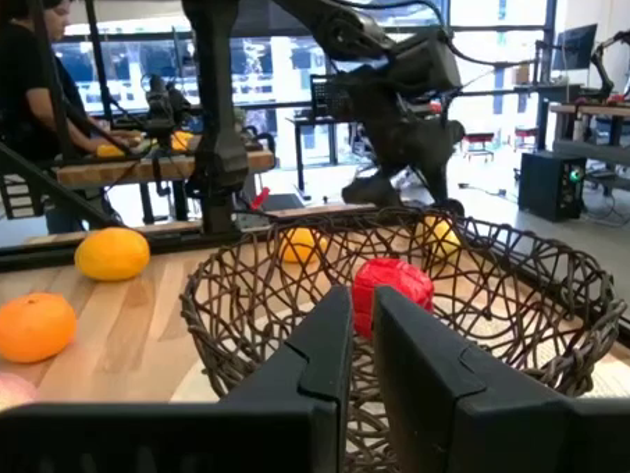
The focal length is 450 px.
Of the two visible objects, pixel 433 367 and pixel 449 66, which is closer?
pixel 433 367

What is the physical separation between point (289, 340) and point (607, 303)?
32.6cm

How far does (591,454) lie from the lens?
0.123 ft

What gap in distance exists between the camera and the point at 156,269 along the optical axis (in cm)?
66.3

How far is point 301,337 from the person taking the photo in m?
0.08

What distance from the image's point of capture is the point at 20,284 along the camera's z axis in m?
0.64

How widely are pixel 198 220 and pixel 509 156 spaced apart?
439.7 centimetres

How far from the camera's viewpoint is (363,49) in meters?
0.52

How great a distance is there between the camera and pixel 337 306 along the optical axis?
0.09 metres

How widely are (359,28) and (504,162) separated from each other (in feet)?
14.88

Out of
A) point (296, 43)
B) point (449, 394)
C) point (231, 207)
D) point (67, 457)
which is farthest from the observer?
point (296, 43)

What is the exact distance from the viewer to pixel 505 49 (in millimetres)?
4428

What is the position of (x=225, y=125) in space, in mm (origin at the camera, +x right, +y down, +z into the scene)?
(-133, -166, 690)

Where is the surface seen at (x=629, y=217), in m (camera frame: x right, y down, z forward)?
(2.502, -0.150, 3.521)

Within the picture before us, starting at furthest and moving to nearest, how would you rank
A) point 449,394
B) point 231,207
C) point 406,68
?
point 231,207
point 406,68
point 449,394

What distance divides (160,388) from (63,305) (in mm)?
151

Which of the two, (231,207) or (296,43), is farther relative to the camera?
(296,43)

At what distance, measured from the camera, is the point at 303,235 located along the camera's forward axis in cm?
65.6

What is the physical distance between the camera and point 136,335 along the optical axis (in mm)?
485

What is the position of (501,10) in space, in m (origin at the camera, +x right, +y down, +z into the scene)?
(1.804, -2.187, 4.331)

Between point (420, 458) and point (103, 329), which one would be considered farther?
point (103, 329)

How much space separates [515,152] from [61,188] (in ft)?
14.94

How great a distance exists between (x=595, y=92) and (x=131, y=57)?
379.7 centimetres
